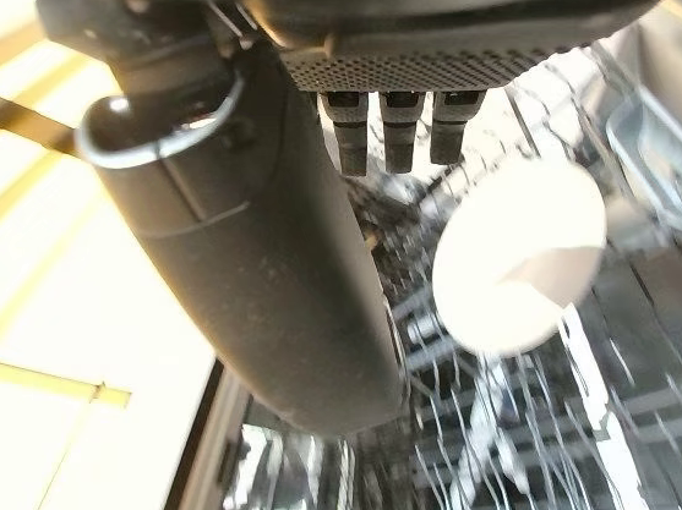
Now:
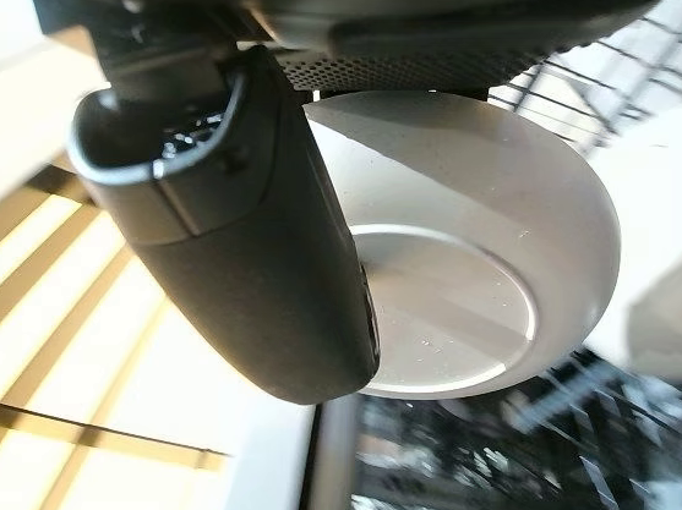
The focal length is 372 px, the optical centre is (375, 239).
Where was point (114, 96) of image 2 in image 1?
on the gripper
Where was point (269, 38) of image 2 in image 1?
on the gripper
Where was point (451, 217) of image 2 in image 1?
hidden
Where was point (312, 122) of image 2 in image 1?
hidden
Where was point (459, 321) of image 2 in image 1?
hidden
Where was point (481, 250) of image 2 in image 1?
hidden
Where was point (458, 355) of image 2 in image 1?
hidden
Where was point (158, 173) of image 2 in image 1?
moved
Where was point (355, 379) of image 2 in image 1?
on the gripper
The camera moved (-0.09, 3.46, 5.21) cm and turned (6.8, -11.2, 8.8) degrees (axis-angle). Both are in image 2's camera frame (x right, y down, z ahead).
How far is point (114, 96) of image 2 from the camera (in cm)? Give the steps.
In image 1: it moves with the camera, so can't triangulate
Estimated depth ≈ 4.9 cm
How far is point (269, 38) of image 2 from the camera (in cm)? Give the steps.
In image 1: it moves with the camera, so can't triangulate
Estimated depth ≈ 5.2 cm
